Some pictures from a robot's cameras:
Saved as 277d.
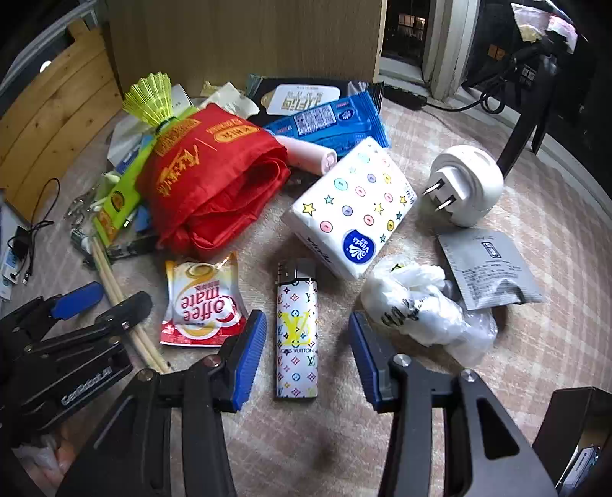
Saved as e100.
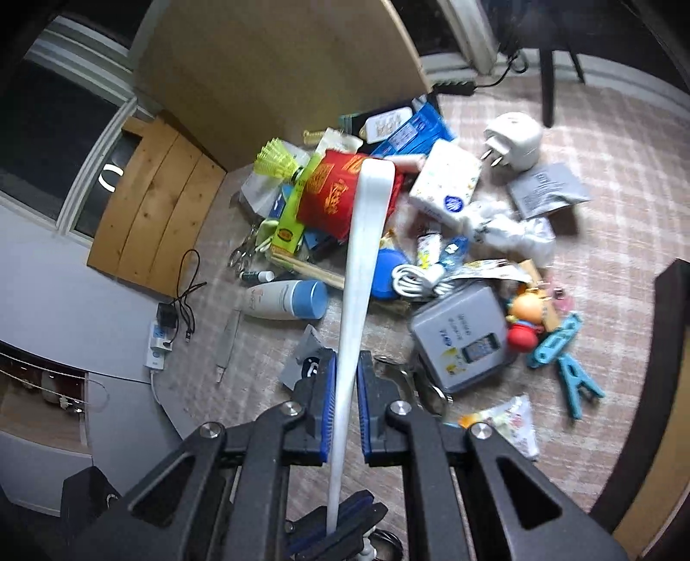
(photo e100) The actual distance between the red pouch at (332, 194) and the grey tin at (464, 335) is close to 18.6 centimetres.
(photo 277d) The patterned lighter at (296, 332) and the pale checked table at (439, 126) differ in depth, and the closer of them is the patterned lighter.
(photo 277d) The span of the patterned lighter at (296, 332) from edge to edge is 2.3 centimetres.
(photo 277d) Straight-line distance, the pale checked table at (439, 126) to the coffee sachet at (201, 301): 27.9 centimetres.
